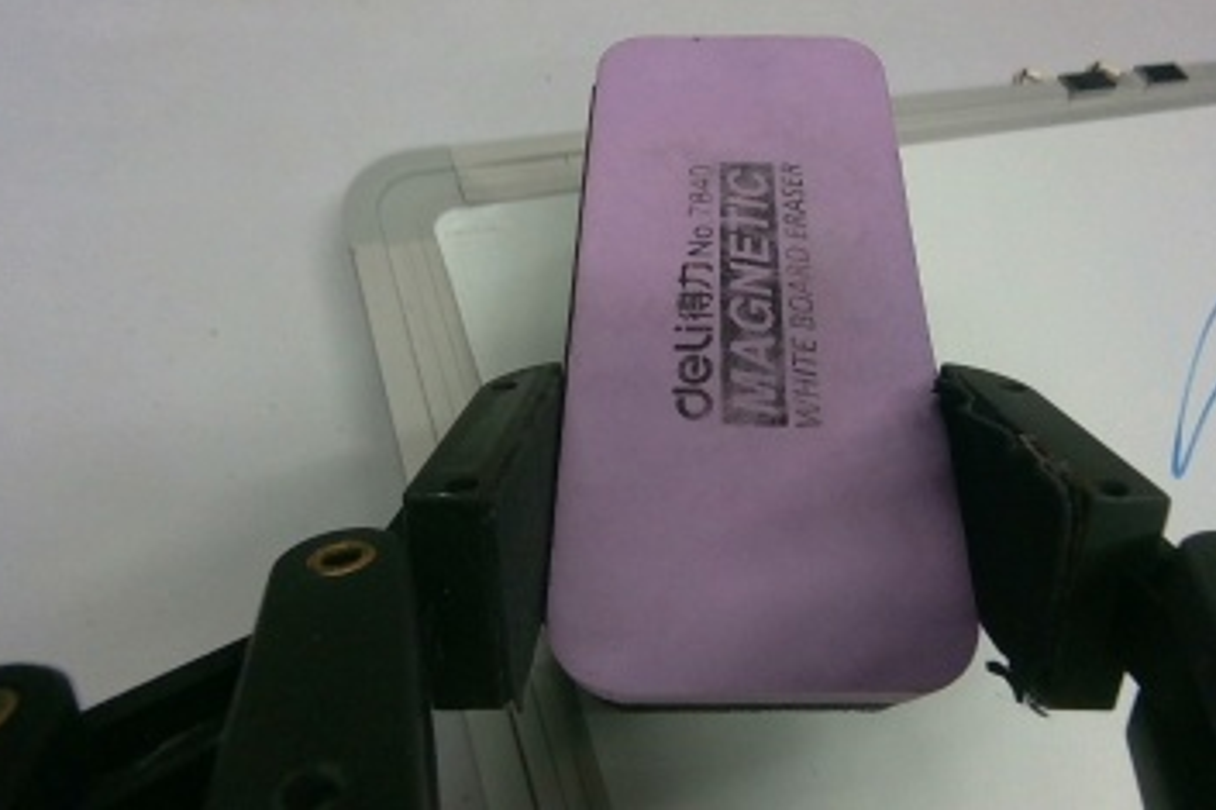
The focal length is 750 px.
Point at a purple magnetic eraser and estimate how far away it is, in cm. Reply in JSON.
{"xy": [763, 587], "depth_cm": 7.9}
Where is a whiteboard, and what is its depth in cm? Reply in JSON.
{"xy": [1110, 229], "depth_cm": 19.9}
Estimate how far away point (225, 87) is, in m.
0.178
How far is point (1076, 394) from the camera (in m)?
0.168
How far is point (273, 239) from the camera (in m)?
0.160
